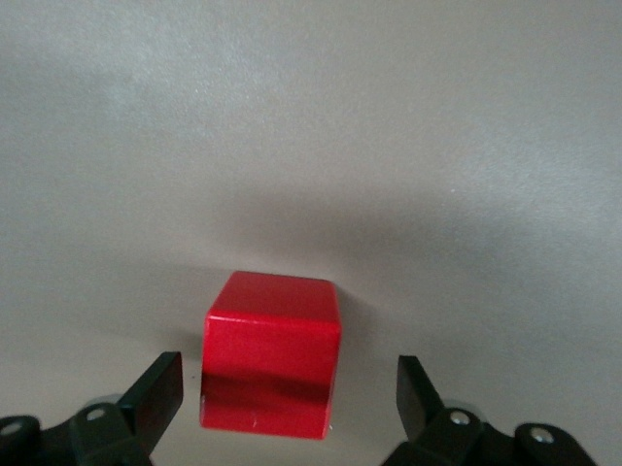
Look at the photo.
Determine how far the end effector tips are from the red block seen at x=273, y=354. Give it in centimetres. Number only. 4.1
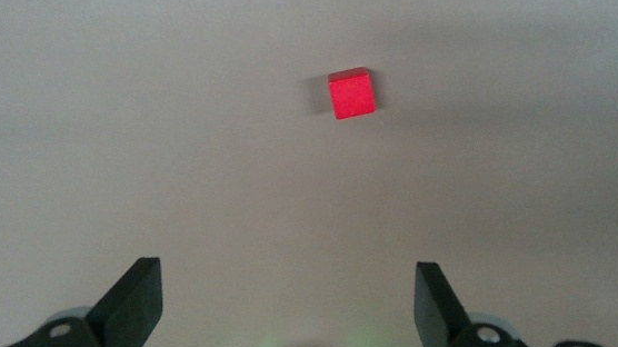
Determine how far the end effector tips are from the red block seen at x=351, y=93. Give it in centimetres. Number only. 37.8
